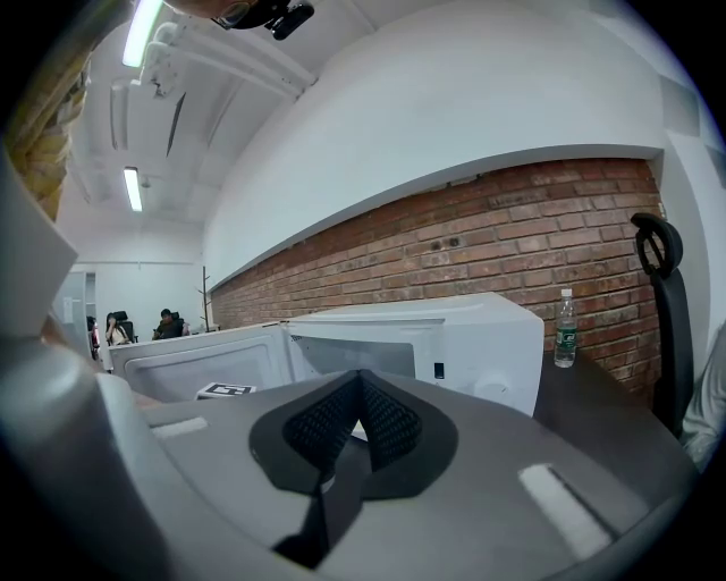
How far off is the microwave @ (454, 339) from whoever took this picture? roughly 0.156 m
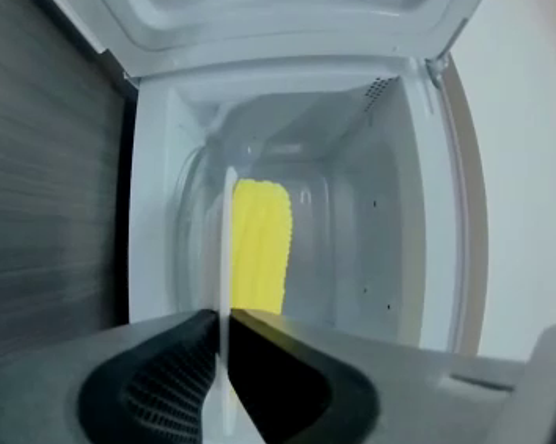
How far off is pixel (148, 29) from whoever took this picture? roughly 0.099 m
